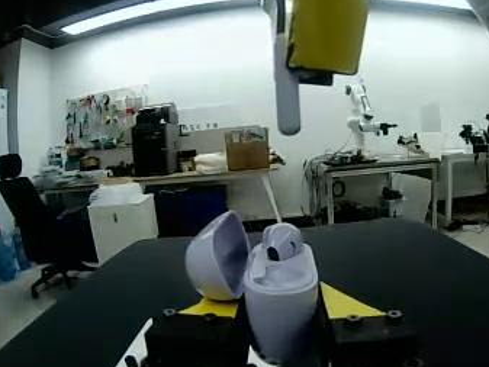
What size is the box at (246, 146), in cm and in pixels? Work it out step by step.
True span ≈ 34.8 cm
Edges: (245, 126), (248, 168)
Span in pixels = √((248 - 245)² + (168 - 126)²) = 42 px
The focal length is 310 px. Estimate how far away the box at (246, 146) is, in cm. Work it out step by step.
Depth = focal length × true span / span in pixels = 310 × 34.8 / 42 = 256.9 cm
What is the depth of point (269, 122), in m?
3.064
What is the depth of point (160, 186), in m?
2.755
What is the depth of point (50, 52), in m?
2.909
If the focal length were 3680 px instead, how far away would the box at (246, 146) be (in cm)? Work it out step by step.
Depth = focal length × true span / span in pixels = 3680 × 34.8 / 42 = 3049.1 cm
